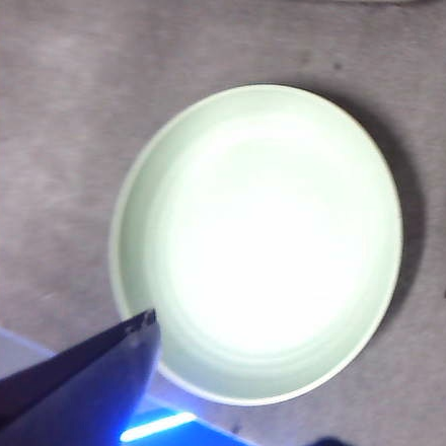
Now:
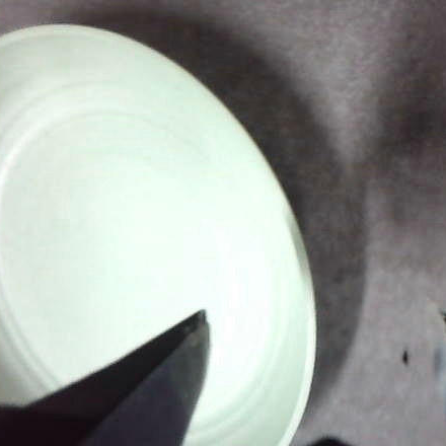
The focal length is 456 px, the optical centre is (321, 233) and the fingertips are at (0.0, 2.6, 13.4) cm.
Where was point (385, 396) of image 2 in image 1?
[431, 322]
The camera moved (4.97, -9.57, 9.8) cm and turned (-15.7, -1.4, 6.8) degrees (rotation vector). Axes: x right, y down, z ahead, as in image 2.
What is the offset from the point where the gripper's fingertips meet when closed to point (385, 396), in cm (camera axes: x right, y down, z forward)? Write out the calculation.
In image 1: (431, 322)
Lens distortion: small
Corrected for the turn = (431, 322) rotated by (15.7, 1.4, -6.8) degrees = (444, 182)
Parallax in y = 182 - 396 = -214 px
Pixels from centre = 182 - 233 = -51 px
Depth = (focal length * move down - pixels from centre * move ahead) / parallax = (456 * (-9.57) - (-51) * 9.8) / (-214) = (-4363.92 - (-499.8)) / (-214) = -3864.12 / (-214) = 18.1 cm
Right of the camera = (x - centre x) * depth / focal length = (385 - 321) * 18.1 / 456 = 2.5 cm
Down from the camera = (y - centre y) * depth / focal length = (396 - 233) * 18.1 / 456 = 6.5 cm
From the fingertips = (right, down, depth) - fingertips = (2.5, 6.5, 18.1) - (0.0, 2.6, 13.4) = (2.5, 3.9, 4.7) cm
Between the fingers? no
